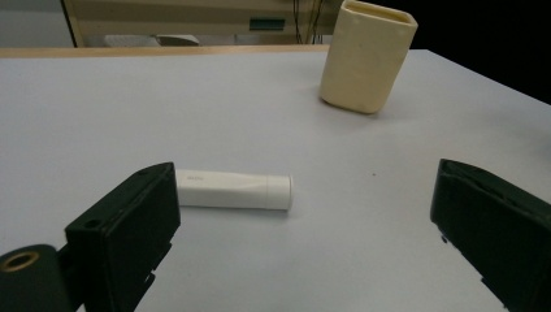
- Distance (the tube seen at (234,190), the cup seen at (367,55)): 212 mm
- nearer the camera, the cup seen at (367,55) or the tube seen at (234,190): The tube
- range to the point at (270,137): 285 mm
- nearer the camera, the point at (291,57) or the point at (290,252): The point at (290,252)
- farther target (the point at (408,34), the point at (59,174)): The point at (408,34)
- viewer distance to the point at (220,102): 325 mm
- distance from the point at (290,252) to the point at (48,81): 320 mm
